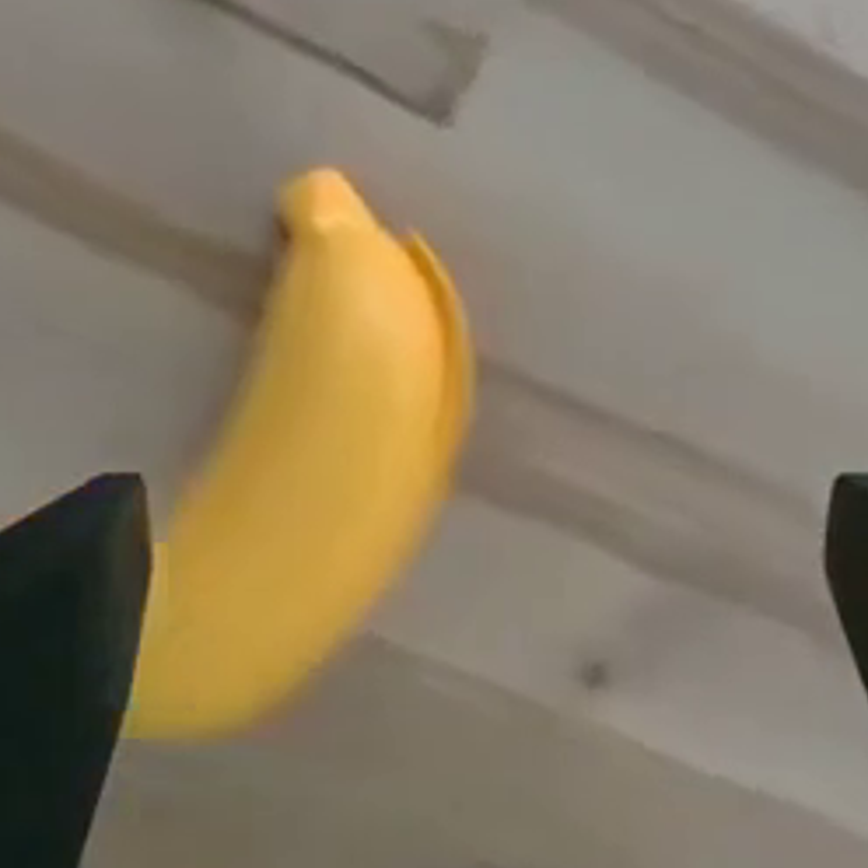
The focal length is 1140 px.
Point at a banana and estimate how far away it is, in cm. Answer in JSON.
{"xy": [306, 460], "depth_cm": 17.7}
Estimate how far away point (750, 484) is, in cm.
22.0
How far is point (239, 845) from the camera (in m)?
0.216
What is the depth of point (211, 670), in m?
0.178
